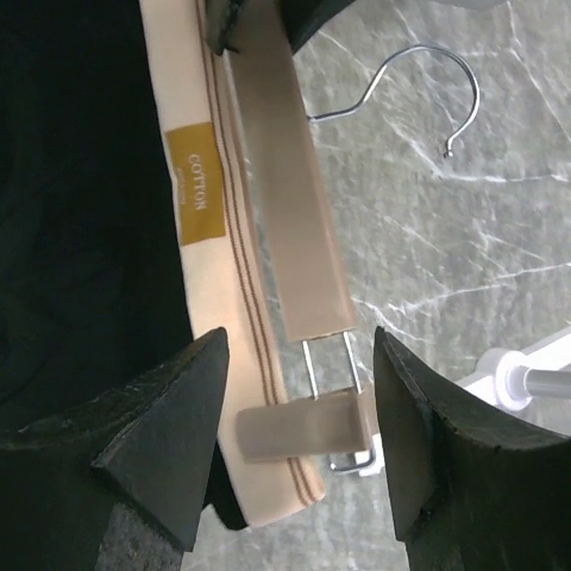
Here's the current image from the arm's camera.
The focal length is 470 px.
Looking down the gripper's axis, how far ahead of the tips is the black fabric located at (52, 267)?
Around 9.8 cm.

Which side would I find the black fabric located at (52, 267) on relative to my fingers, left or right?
Left.

